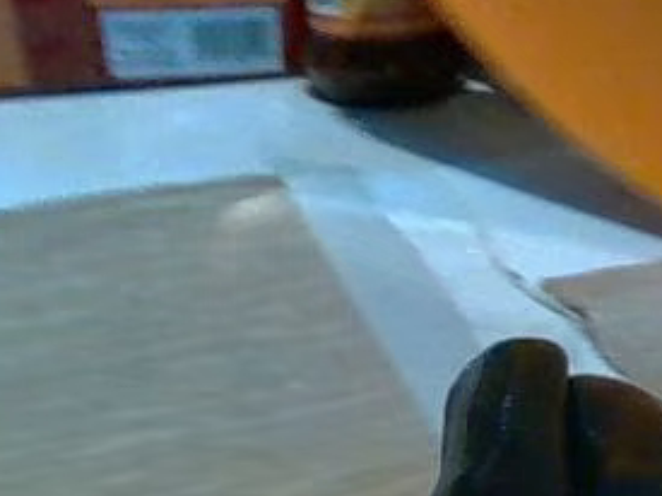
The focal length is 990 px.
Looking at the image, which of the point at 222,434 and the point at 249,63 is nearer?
the point at 222,434

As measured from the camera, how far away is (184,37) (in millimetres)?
395

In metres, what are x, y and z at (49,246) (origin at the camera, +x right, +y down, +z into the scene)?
(-0.069, 0.000, 0.257)

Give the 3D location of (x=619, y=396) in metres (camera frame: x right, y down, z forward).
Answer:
(0.026, 0.013, 0.085)

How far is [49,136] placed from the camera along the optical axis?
1.166 ft

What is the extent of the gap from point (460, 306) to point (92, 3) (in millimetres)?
234

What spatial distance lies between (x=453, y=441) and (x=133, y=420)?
109mm

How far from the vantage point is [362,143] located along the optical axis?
327mm

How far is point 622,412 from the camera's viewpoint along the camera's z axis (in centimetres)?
8.1

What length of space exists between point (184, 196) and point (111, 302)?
0.066 meters

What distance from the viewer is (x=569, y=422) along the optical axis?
8.1 centimetres

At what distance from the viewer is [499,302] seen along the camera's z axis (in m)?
0.211

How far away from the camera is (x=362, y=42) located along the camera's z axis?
1.157 ft

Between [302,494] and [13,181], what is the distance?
0.190 meters

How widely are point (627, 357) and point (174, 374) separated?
87 millimetres

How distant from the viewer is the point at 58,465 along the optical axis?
167mm

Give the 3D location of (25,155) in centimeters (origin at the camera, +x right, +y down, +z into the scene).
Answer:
(-9.7, -2.9, 33.7)

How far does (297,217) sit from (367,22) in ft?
0.367

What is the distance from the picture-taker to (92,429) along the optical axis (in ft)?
0.578

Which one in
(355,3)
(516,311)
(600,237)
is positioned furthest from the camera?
(355,3)

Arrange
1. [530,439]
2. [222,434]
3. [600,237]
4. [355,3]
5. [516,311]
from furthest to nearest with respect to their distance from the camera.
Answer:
[355,3] > [600,237] > [516,311] > [222,434] > [530,439]

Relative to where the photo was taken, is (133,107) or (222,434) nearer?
(222,434)

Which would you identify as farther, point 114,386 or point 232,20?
point 232,20
